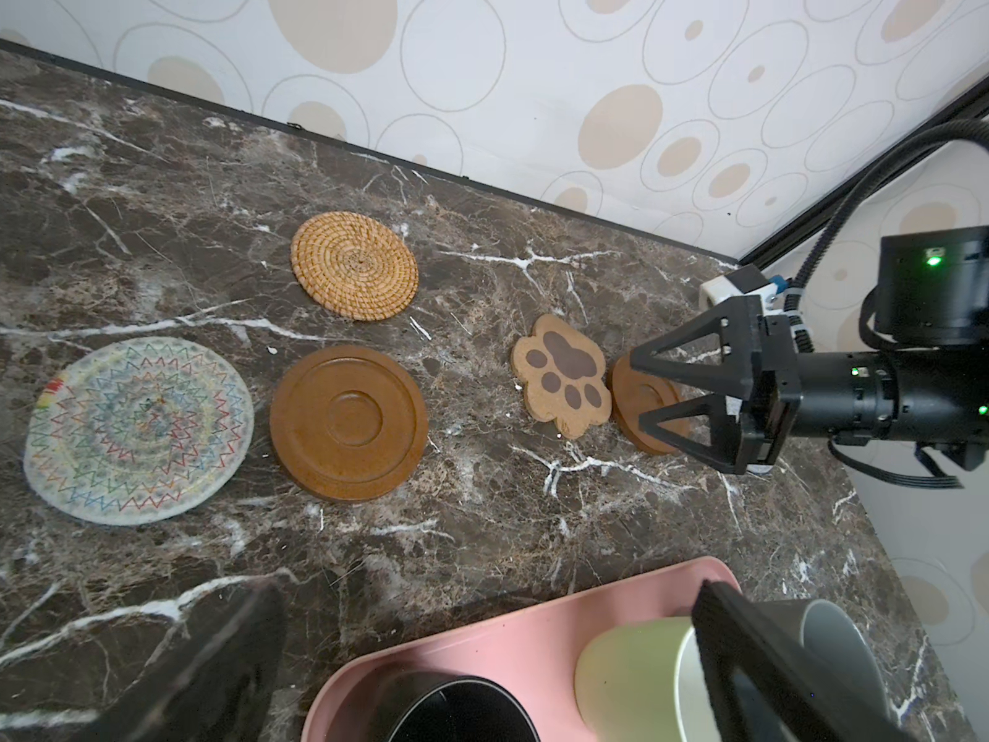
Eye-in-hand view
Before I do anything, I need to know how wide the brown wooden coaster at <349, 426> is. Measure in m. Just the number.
0.105
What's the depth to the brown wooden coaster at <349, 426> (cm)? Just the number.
29.7
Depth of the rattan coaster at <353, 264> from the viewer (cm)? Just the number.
35.8
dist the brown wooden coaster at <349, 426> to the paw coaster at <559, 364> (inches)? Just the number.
8.4
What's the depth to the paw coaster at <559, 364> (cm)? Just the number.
41.9
